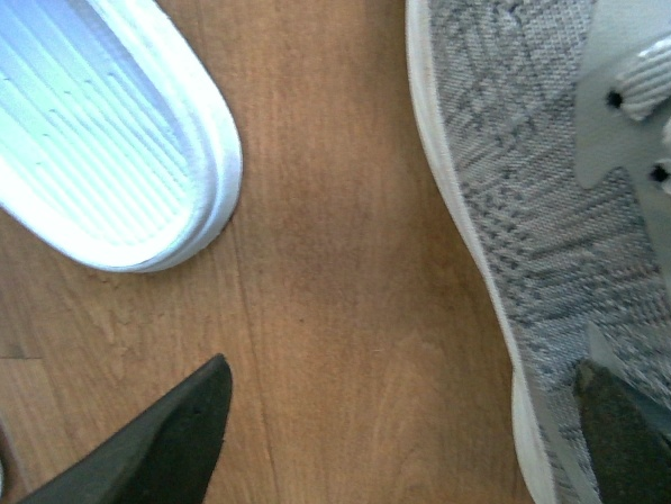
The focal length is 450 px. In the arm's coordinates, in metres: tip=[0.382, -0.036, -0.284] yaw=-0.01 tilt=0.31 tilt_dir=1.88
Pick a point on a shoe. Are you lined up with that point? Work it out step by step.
Shoe: pixel (120, 158)
Going straight down, the gripper lands at: (399, 296)
Error right in the picture: about -0.093 m
Error up in the picture: about 0.046 m
Picture right, in the arm's axes = (cos(yaw), sin(yaw)) = (cos(-0.01), sin(-0.01)) = (1.000, -0.010)
Picture up, in the arm's axes = (-sin(yaw), cos(yaw)) = (0.010, 1.000)
Move = error right * picture right + error up * picture up = -0.093 * (1.000, -0.010) + 0.046 * (0.010, 1.000) = (-0.093, 0.047) m
Goal = tip + move = (0.382, -0.036) + (-0.093, 0.047) = (0.289, 0.011) m
Length of the move = sqrt((-0.093)^2 + 0.047^2) = 0.104 m
Lined up (within 0.02 m)? 0.104 >= 0.02, so no
